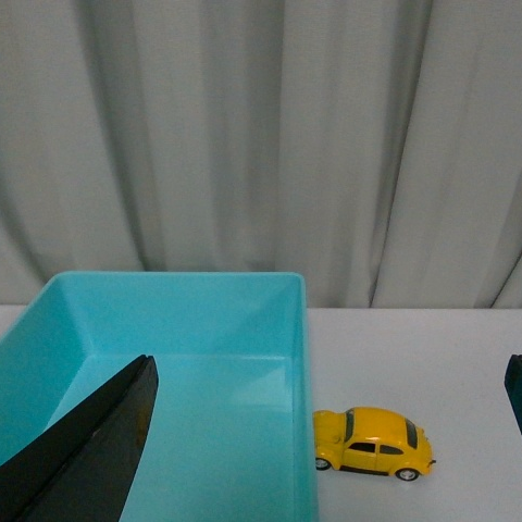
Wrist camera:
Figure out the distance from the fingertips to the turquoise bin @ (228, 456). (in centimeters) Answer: It measures 30.1 cm.
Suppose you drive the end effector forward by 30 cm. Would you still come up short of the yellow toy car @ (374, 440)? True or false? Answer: false
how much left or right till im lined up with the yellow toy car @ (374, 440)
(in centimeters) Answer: 6.1 cm to the right to line up with the yellow toy car @ (374, 440).
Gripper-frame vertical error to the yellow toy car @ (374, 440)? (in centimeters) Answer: The gripper's vertical error to the yellow toy car @ (374, 440), expressed in its own frame, is 21.7 cm down.
